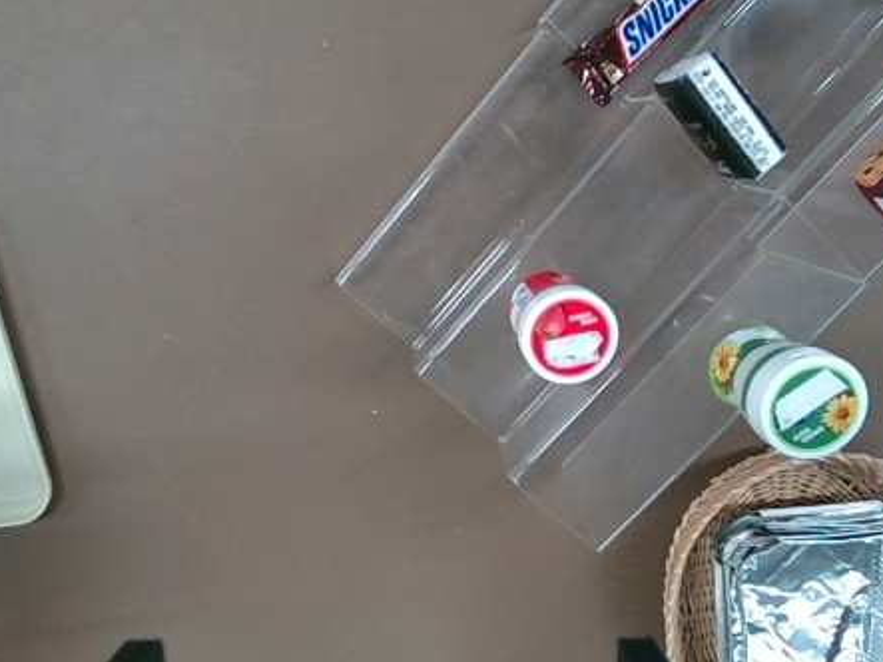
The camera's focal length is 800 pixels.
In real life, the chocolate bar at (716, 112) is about 74 millimeters long.
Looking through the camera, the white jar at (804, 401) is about 382 millimeters away.
